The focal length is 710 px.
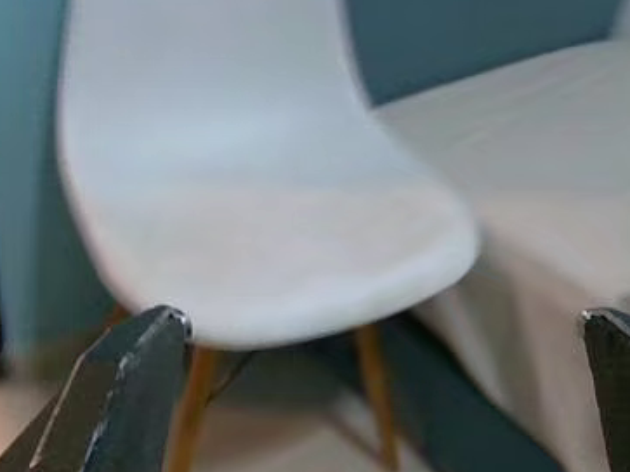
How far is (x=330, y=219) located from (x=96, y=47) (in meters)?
0.335

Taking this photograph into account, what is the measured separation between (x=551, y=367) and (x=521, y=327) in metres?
0.056

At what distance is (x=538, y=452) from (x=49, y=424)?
2.844ft

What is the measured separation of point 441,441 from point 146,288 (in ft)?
1.737

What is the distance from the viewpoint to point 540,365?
818 mm

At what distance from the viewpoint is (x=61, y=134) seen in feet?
2.689

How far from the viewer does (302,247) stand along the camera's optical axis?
79.0 cm

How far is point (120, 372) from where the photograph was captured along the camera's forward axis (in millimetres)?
85

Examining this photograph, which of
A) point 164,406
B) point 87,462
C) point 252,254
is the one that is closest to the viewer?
point 87,462

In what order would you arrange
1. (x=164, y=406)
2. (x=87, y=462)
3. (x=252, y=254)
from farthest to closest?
(x=252, y=254) > (x=164, y=406) > (x=87, y=462)

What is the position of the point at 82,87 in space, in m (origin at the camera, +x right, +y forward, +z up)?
(-0.268, 0.832, 0.171)

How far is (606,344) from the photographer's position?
10.5 cm

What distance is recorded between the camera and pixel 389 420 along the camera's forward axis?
1.012 metres

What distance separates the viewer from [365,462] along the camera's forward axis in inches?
42.62

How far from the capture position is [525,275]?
2.694ft

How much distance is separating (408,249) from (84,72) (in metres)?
0.424

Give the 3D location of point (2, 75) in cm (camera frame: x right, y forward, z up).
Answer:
(-37.7, 87.5, 19.4)

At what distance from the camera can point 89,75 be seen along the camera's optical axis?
835 mm

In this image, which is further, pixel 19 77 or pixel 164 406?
pixel 19 77

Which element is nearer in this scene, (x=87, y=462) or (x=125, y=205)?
(x=87, y=462)

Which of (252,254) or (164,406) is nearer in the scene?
(164,406)

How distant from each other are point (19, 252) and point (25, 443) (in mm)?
1005

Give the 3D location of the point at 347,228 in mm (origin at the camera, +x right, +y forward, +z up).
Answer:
(39, 822, 8)
